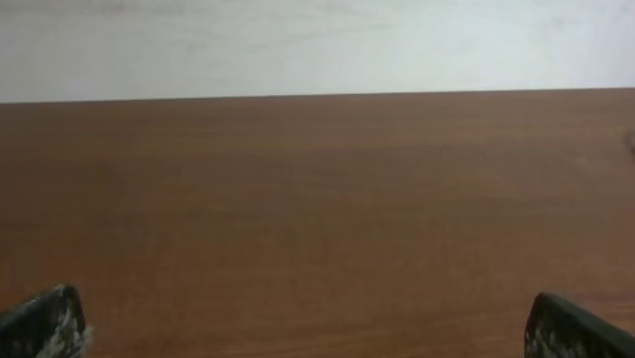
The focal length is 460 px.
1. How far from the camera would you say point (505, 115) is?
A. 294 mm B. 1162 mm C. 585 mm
C
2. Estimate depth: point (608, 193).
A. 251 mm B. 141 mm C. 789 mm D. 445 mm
D
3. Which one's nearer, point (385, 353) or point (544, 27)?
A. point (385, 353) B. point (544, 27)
A
